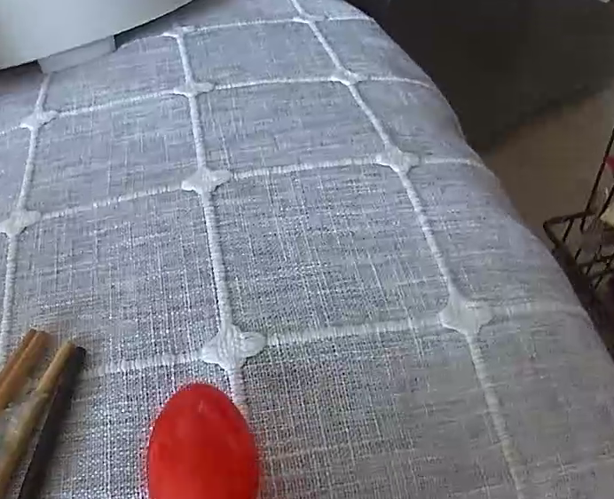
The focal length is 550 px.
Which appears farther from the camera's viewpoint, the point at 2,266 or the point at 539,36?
the point at 539,36

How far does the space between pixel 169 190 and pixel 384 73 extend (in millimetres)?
129

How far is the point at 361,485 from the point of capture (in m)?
0.128

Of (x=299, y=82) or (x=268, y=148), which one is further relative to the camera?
(x=299, y=82)

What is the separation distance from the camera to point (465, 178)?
0.678 feet

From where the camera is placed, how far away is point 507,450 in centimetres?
13.5

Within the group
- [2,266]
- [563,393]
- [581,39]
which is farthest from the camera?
[581,39]

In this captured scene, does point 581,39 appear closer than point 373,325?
No

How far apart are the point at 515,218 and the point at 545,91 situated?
2.198 ft

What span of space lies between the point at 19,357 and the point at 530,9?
659mm

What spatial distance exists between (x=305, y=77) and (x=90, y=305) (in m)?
0.150

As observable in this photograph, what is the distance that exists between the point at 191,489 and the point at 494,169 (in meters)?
0.658

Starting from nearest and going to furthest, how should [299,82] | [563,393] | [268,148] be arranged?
[563,393] < [268,148] < [299,82]

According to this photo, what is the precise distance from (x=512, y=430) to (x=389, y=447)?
0.120 ft

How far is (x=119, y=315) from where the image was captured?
0.161 meters

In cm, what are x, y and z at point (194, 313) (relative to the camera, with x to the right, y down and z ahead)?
(-3.4, 1.9, 16.1)

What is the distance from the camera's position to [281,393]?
0.474ft

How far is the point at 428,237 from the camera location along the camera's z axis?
185 mm

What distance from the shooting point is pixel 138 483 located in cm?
12.5

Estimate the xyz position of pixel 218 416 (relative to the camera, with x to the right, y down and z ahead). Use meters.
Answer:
(-0.020, 0.039, 0.121)

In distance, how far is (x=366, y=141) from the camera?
0.217 metres

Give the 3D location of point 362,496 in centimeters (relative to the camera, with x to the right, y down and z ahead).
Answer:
(1.5, 6.0, 12.6)

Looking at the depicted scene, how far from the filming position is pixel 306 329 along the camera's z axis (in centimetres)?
15.8
